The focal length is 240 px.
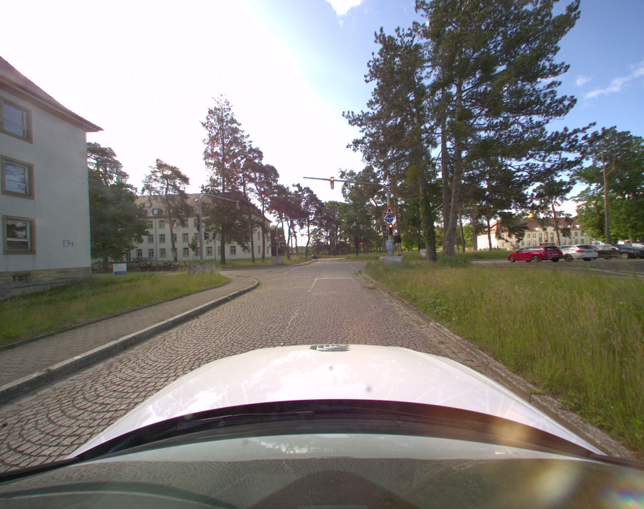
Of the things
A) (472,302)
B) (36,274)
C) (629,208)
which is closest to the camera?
(472,302)

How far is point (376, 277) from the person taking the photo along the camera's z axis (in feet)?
41.8

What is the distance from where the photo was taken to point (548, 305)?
10.0 ft

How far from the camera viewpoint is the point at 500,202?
1822cm

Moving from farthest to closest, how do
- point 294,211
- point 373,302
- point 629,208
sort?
point 629,208 → point 294,211 → point 373,302

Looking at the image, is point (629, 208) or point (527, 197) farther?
point (629, 208)

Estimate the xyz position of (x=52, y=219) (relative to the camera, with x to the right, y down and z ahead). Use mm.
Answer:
(-18666, -2252, 16383)

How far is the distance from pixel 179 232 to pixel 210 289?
57600 mm

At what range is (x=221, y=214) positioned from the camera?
102 ft

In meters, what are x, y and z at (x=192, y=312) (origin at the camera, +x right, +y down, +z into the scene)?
(-3.81, 1.65, 6.83)

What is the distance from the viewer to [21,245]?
17112mm

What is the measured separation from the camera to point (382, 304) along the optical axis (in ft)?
24.2

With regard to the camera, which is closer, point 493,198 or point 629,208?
point 493,198

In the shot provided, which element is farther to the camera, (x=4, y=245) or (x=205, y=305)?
(x=4, y=245)

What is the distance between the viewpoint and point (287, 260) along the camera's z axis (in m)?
41.6

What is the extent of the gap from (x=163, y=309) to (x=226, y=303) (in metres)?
2.01

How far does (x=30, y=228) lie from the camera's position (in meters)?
15.3

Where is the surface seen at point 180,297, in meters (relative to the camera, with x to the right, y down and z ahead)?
(-5.35, 1.59, 8.82)

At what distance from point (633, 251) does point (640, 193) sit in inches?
2308

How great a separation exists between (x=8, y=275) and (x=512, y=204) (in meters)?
33.9

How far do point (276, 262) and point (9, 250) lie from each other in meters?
23.8

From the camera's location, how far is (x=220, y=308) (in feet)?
25.2

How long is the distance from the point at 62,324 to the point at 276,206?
3183cm
